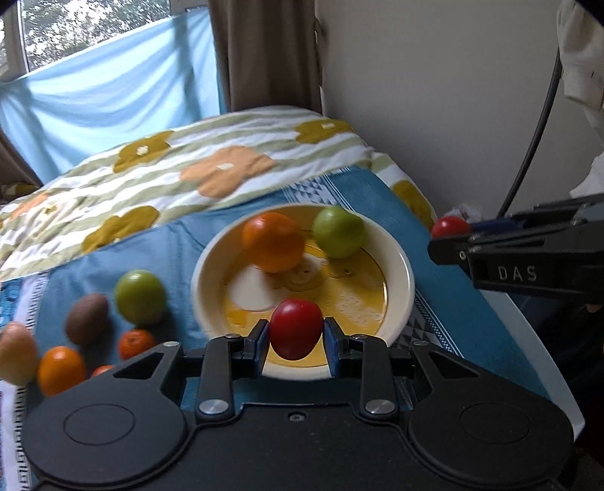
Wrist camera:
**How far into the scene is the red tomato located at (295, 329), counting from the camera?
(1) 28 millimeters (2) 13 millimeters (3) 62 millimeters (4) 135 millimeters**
(4) 135 millimeters

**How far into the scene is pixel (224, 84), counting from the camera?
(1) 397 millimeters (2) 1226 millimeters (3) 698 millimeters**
(2) 1226 millimeters

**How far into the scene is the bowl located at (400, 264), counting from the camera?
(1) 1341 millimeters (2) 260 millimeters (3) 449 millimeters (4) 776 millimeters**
(2) 260 millimeters

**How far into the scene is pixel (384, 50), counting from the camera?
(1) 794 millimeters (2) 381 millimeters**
(1) 794 millimeters

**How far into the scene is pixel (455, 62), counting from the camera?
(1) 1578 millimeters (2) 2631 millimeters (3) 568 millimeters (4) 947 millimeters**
(3) 568 millimeters

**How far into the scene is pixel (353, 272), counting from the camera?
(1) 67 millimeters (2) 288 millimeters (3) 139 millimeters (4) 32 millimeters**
(2) 288 millimeters

